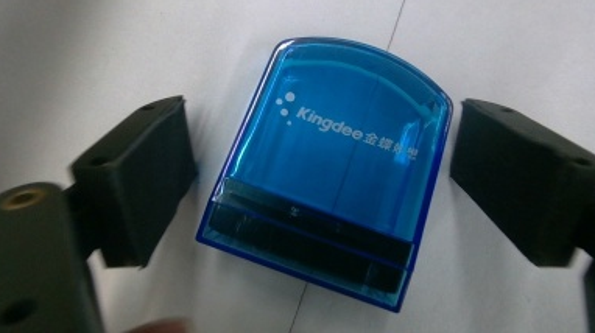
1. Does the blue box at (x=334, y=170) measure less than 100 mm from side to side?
Yes.
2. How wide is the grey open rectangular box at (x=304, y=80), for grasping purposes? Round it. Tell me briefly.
I don't see the grey open rectangular box anywhere in the frame.
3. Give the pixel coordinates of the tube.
I can't find the tube in this picture.
